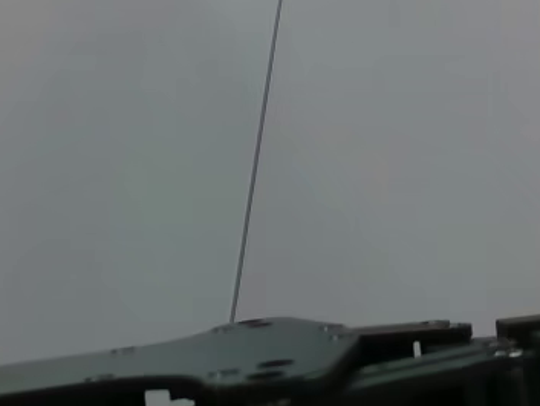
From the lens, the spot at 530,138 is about 58.4 centimetres away.
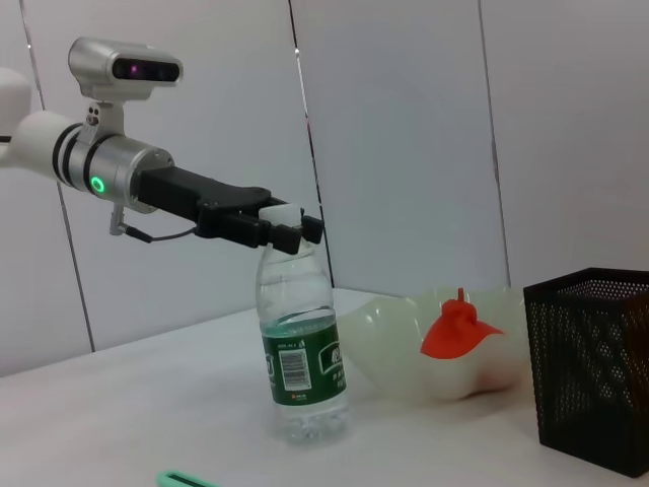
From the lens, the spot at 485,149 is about 72.7 centimetres away.
